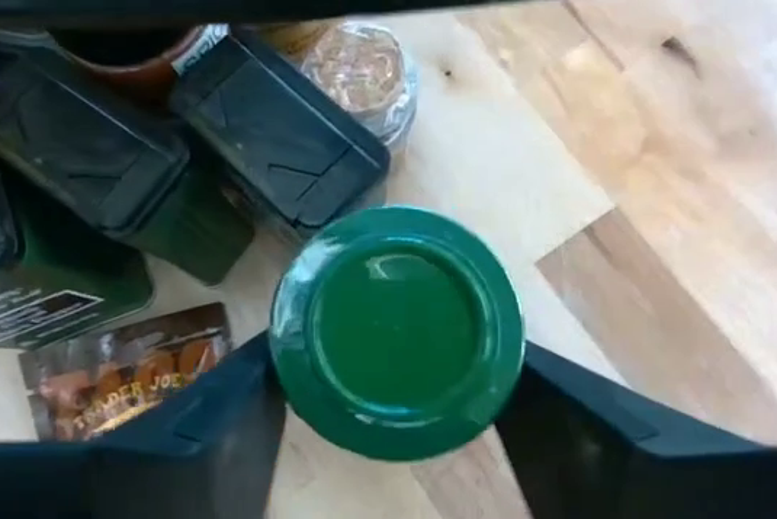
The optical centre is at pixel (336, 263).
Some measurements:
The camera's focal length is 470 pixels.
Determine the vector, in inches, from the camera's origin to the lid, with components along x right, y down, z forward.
[-0.2, 1.0, 3.1]
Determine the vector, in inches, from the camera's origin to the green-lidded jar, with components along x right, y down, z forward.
[0.4, 0.4, 3.2]
